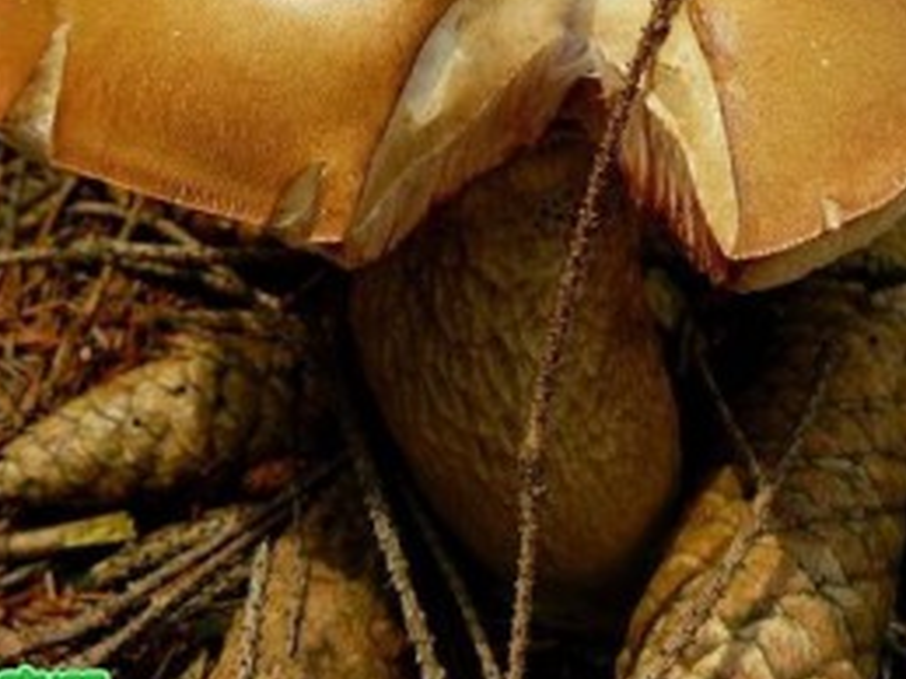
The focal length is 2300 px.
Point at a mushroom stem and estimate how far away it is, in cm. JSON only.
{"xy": [487, 379], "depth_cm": 37.2}
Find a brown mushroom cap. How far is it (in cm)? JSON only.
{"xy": [498, 1], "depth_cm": 33.6}
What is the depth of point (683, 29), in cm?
33.0
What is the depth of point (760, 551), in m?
0.366
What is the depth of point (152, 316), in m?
0.422
